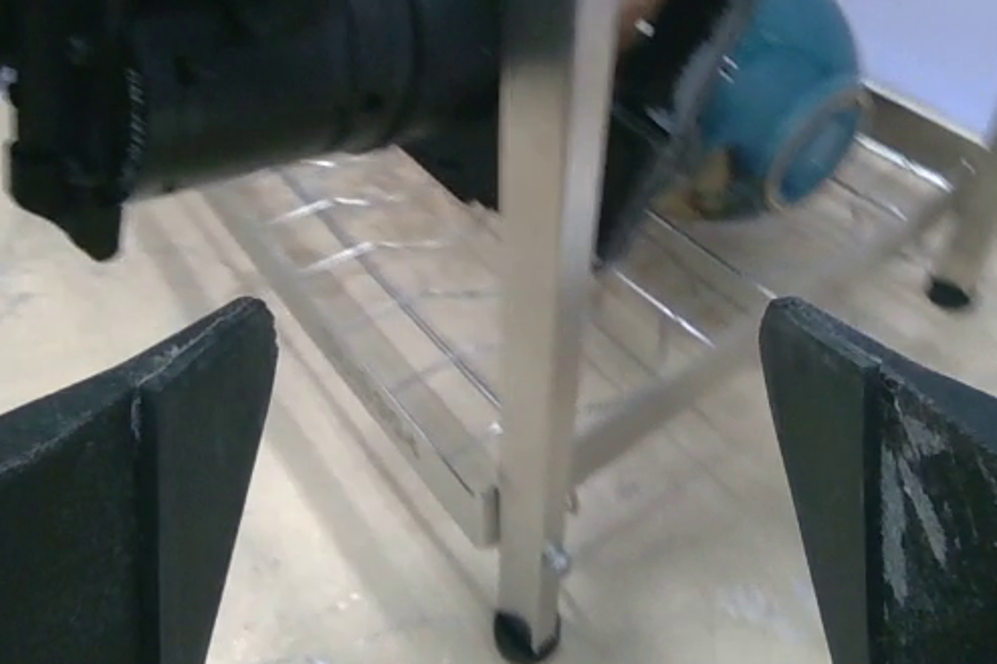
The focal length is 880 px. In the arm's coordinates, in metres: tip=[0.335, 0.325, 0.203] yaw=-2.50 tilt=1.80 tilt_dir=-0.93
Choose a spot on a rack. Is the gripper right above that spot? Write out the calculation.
Rack: at (519, 360)
Going straight down, the gripper lands: below the picture
Offset right in the picture ≈ -0.002 m
Offset up in the picture ≈ 0.038 m
Picture right, in the arm's axes = (cos(yaw), sin(yaw)) = (cos(-2.50), sin(-2.50)) = (-0.801, -0.598)
Picture up, in the arm's axes = (-sin(yaw), cos(yaw)) = (0.598, -0.801)
Move = offset right × picture right + offset up × picture up = -0.002 × (-0.801, -0.598) + 0.038 × (0.598, -0.801) = (0.024, -0.029) m
Target = tip + move = (0.335, 0.325) + (0.024, -0.029) = (0.359, 0.296) m
Distance to move = √(0.024² + (-0.029)²) = 0.038 m
Lined up (within 0.02 m)? 0.038 ≥ 0.02, so no
